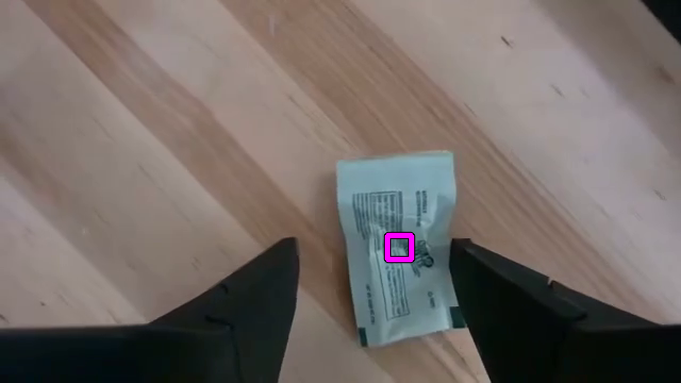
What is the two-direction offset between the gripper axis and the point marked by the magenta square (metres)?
right by 0.005 m and up by 0.007 m
